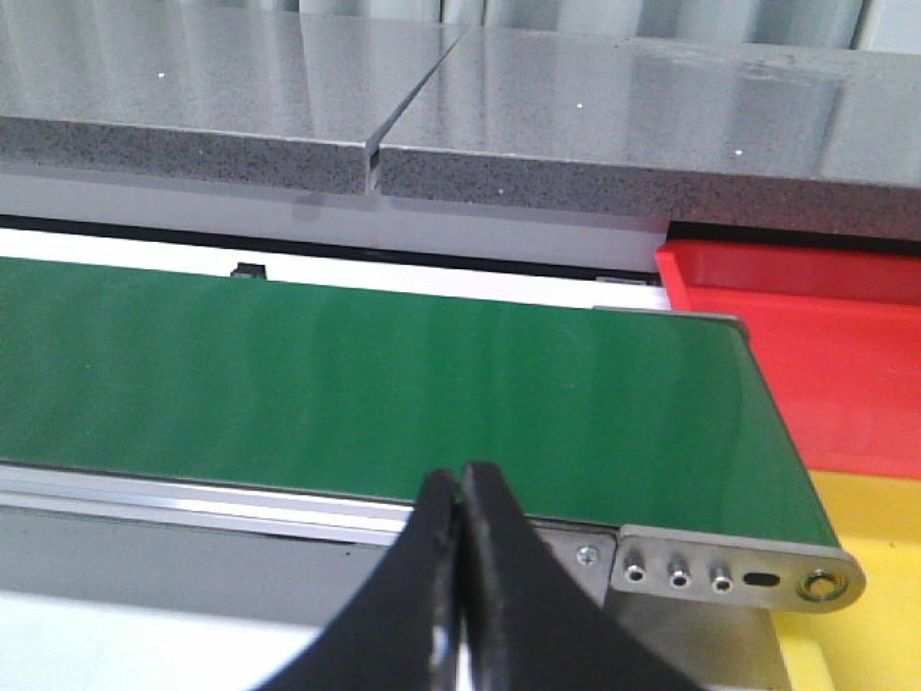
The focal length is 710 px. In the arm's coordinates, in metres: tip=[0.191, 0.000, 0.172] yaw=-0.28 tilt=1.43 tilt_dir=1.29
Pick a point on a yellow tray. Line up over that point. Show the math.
Yellow tray: at (861, 647)
Spot straight below the gripper: below the image
Offset right in the image ~ 0.158 m
Offset up in the image ~ 0.102 m
Image right, in the arm's axes = (cos(yaw), sin(yaw)) = (cos(-0.28), sin(-0.28)) = (0.961, -0.276)
Image up, in the arm's axes = (-sin(yaw), cos(yaw)) = (0.276, 0.961)
Move = offset right * image right + offset up * image up = 0.158 * (0.961, -0.276) + 0.102 * (0.276, 0.961) = (0.180, 0.054) m
Target = tip + move = (0.191, 0.000) + (0.180, 0.054) = (0.371, 0.054) m
Length of the move = sqrt(0.180**2 + 0.054**2) = 0.188 m
Already lined up (within 0.02 m)? 0.188 >= 0.02, so no
